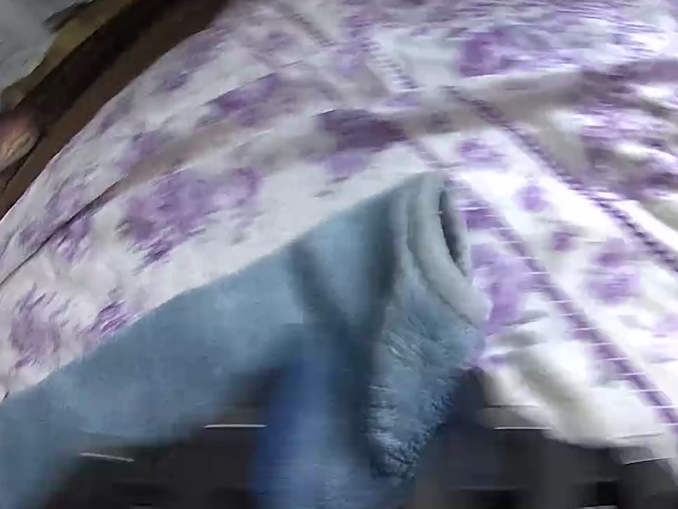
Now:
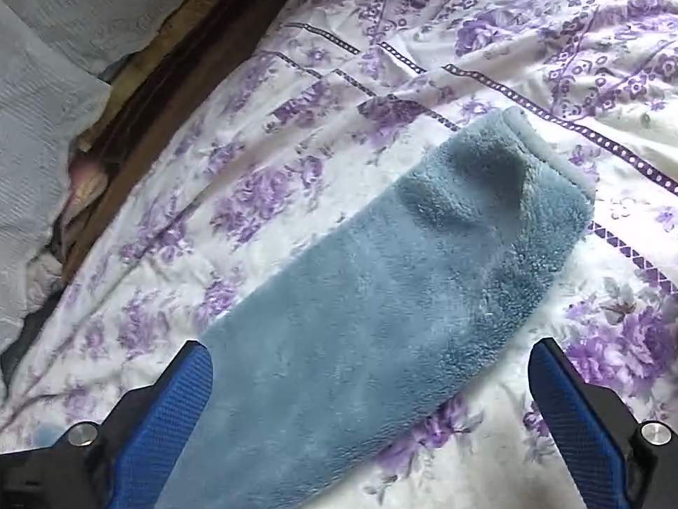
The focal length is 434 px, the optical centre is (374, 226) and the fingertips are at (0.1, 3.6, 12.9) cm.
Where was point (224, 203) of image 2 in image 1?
[135, 205]
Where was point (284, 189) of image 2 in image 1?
[207, 203]
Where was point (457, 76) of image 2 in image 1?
[455, 103]
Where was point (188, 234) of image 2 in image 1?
[92, 234]
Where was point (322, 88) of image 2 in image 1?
[277, 81]
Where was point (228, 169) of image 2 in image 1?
[148, 162]
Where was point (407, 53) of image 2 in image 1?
[394, 56]
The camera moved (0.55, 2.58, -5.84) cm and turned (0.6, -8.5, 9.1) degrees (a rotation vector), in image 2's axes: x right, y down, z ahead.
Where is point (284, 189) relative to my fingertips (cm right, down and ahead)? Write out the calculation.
Same point in image 1: (207, 203)
Lens distortion: small
Corrected for the turn = (207, 203) rotated by (-0.6, 8.5, -9.1) degrees = (276, 229)
Shift in y = 229 - 189 = 40 px
Pixels from centre = 229 - 226 = 3 px
Depth = (focal length × move down - pixels from centre × move ahead) / shift = (434 × 2.58 - 3 × (-5.84)) / 40 = (1119.72 - (-17.52)) / 40 = 1137.24 / 40 = 28.4 cm
Right of the camera = (x - centre x) × depth / focal length = (284 - 374) × 28.4 / 434 = -5.9 cm
Down from the camera = (y - centre y) × depth / focal length = (189 - 226) × 28.4 / 434 = -2.4 cm
Offset = (right, down, depth) - fingertips = (-5.9, -2.4, 28.4) - (0.1, 3.6, 12.9) = (-6.0, -6.0, 15.5) cm
Between the fingers? no
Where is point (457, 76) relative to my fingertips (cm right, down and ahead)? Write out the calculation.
Same point in image 1: (455, 103)
Lens distortion: small
Corrected for the turn = (455, 103) rotated by (-0.6, 8.5, -9.1) degrees = (502, 87)
Shift in x = 502 - 457 = 45 px
Pixels from centre = 502 - 374 = 128 px
Depth = (focal length × move right - pixels from centre × move ahead) / shift = (434 × 0.55 - 128 × (-5.84)) / 45 = (238.7 - (-747.52)) / 45 = 986.22 / 45 = 21.9 cm
Right of the camera ≈ 4.5 cm
Down from the camera ≈ -8.0 cm
Offset = (right, down, depth) - fingertips = (4.5, -8.0, 21.9) - (0.1, 3.6, 12.9) = (4.4, -11.6, 9.0) cm
Between the fingers? no
